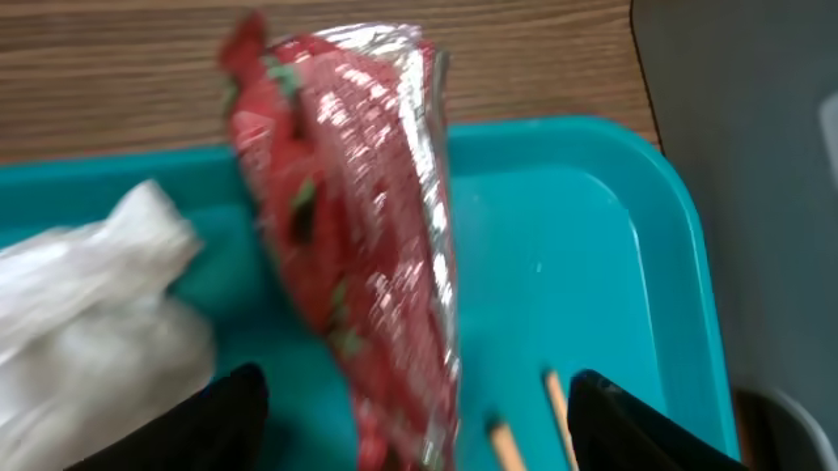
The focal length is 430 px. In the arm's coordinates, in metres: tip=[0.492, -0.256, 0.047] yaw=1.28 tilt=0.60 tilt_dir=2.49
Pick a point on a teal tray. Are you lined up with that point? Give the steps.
Teal tray: pixel (585, 295)
Spot straight below the gripper: (399, 369)
Error right in the image ≈ 0.077 m
Error up in the image ≈ 0.019 m
Image right, in the arm's axes = (cos(yaw), sin(yaw)) = (cos(1.28), sin(1.28)) = (0.287, 0.958)
Image up, in the arm's axes = (-sin(yaw), cos(yaw)) = (-0.958, 0.287)
Move = error right · image right + error up · image up = 0.077 · (0.287, 0.958) + 0.019 · (-0.958, 0.287) = (0.004, 0.079) m
New position = tip + move = (0.492, -0.256) + (0.004, 0.079) = (0.496, -0.177) m
Length of the move = √(0.004² + 0.079²) = 0.079 m
Lined up (within 0.02 m)? 0.079 ≥ 0.02, so no
